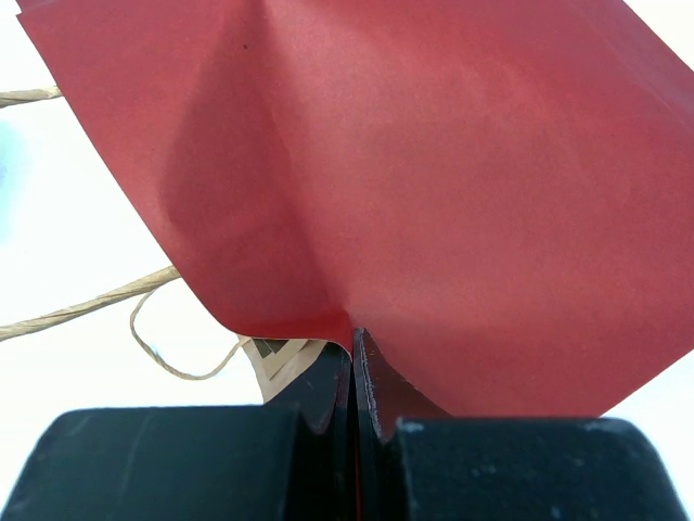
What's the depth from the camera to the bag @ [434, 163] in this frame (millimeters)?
187 mm

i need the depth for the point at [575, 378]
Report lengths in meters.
0.171 m

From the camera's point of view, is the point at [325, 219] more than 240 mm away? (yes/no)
No

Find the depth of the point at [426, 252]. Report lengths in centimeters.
17.6 cm

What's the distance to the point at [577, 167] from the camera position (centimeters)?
19.4 cm

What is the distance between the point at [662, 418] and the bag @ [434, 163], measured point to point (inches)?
9.4 in

